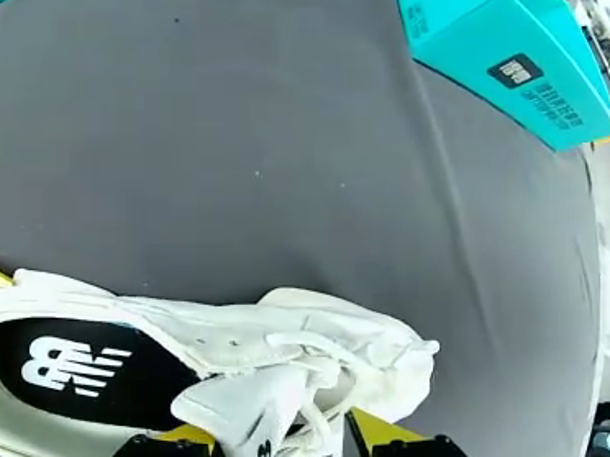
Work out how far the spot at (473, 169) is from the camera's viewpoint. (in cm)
Somewhere near 34.2 centimetres.
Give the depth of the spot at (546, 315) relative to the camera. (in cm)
39.0 centimetres from the camera.
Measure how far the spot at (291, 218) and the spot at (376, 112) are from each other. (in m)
Straight line: 0.133 metres.
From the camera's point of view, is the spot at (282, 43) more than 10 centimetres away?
yes
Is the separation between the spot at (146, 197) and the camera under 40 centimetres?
yes
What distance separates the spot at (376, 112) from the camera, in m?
Roughly 0.291 metres.
